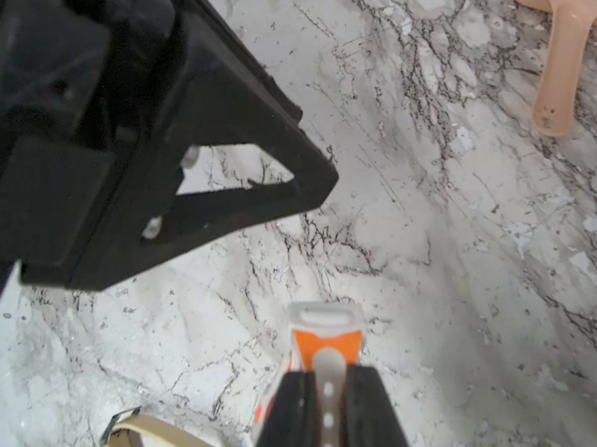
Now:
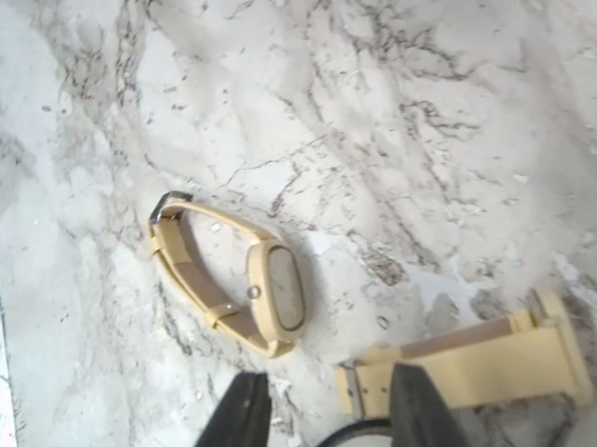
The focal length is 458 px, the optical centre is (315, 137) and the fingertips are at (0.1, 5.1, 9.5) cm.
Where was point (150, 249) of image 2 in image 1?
out of view
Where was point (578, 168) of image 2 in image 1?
[474, 359]
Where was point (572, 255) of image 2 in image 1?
[470, 444]
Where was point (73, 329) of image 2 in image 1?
out of view
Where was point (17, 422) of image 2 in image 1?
out of view
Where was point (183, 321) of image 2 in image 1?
out of view
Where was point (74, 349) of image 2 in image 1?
out of view
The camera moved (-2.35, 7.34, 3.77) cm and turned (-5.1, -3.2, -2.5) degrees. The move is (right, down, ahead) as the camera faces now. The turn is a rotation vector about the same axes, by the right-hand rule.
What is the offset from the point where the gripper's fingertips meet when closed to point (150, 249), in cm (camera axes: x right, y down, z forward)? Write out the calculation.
Match in image 1: out of view, so can't triangulate
Depth ≈ 19.6 cm
Right of the camera ≈ -7.1 cm
Down from the camera ≈ 4.5 cm
From the fingertips = (right, down, depth) - fingertips = (-7.1, 4.5, 19.6) - (0.1, 5.1, 9.5) = (-7.2, -0.6, 10.1) cm
If I closed now, would that point be between the fingertips? no
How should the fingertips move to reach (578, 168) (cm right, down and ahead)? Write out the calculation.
Match in image 1: (474, 359)
Lens distortion: small, but non-square pixels can throw off triangulation
Depth ≈ 19.3 cm
Right of the camera = (x - centre x) * depth / focal length = (578 - 315) * 19.3 / 458 = 11.1 cm
Down from the camera = (y - centre y) * depth / focal length = (168 - 137) * 19.3 / 458 = 1.3 cm
From the fingertips = (right, down, depth) - fingertips = (11.1, 1.3, 19.3) - (0.1, 5.1, 9.5) = (11.0, -3.8, 9.8) cm
If I closed now, would that point be between the fingertips? no
